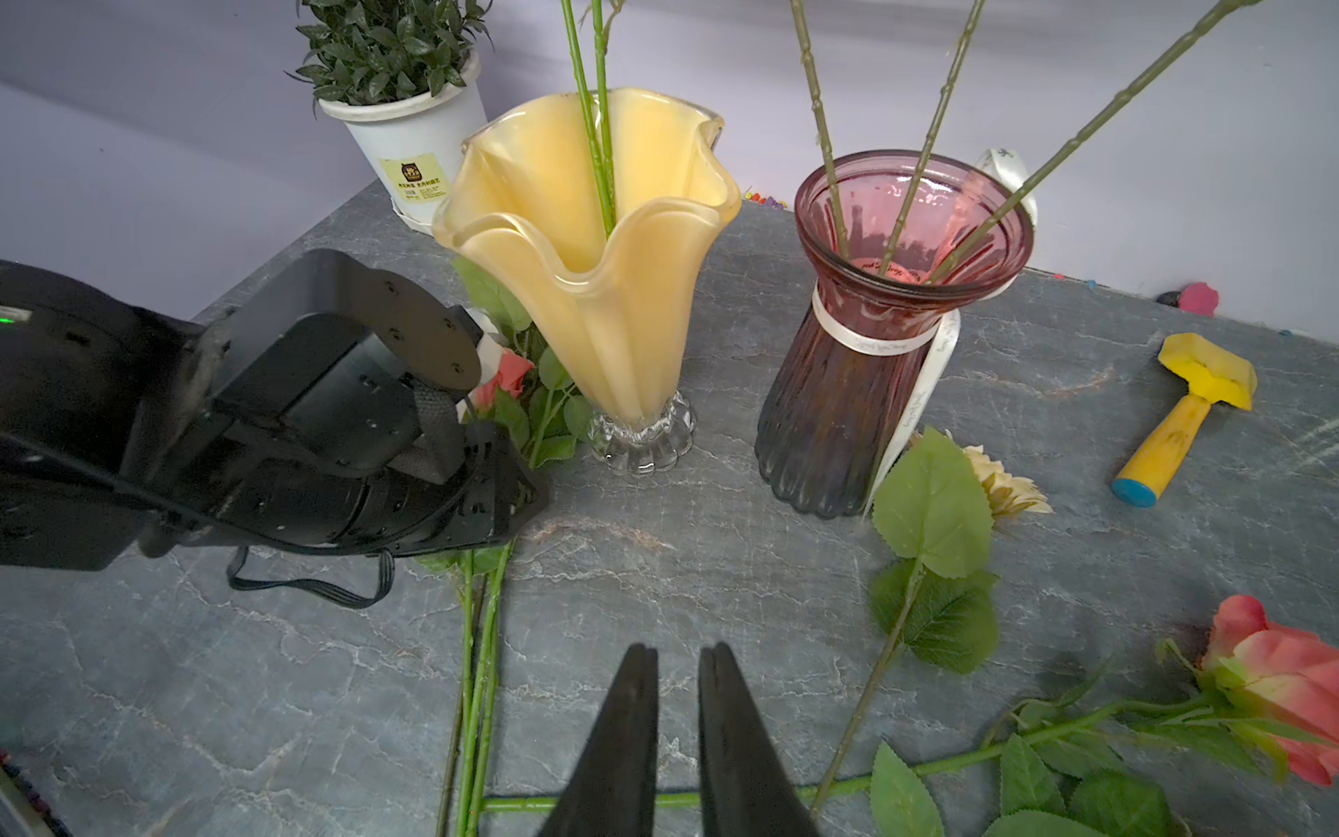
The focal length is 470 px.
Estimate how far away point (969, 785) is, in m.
0.272
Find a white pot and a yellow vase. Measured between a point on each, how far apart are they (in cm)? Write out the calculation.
White pot: pixel (411, 134), depth ≈ 48.0 cm
Yellow vase: pixel (607, 294), depth ≈ 20.4 cm
Offset across the image ≈ 32.1 cm
Depth offset = 48.0 − 20.4 = 27.6 cm
Distance = √(offset across the image² + depth offset²) = √(32.1² + 27.6²) = 42.3 cm
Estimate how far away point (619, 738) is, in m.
0.069
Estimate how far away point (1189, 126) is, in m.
0.373
